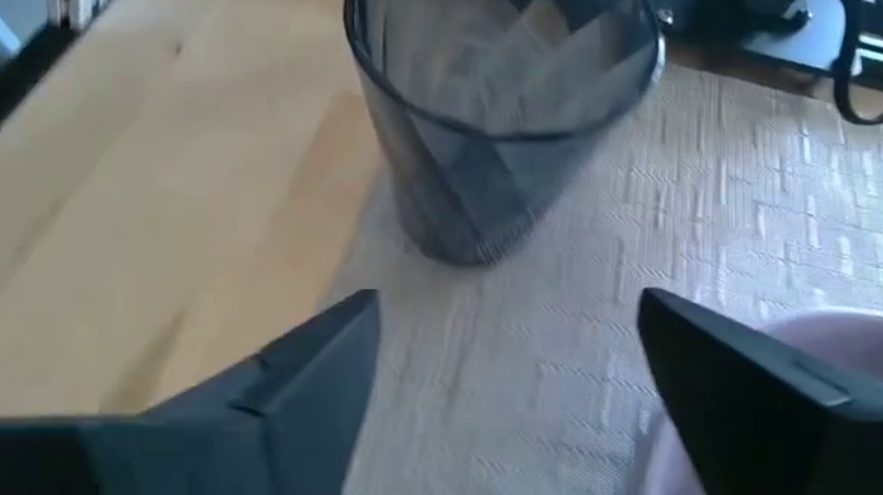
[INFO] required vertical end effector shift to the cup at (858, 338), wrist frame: Down by 0.032m
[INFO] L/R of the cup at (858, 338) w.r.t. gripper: Right
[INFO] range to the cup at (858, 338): 0.153m
